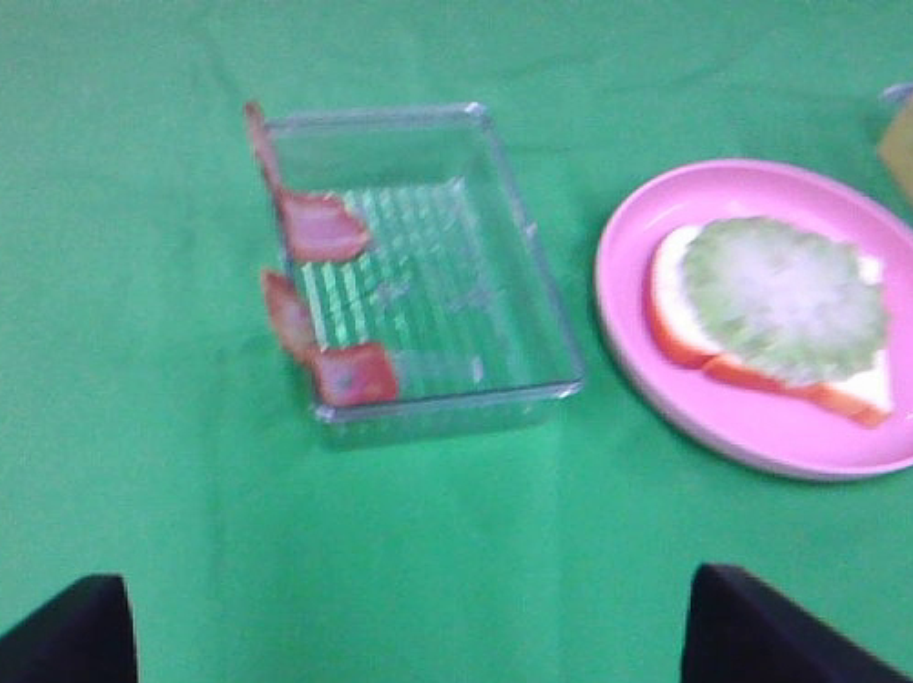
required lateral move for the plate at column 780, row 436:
Right
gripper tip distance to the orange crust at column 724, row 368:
40.2cm
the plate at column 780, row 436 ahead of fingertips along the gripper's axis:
33.5cm
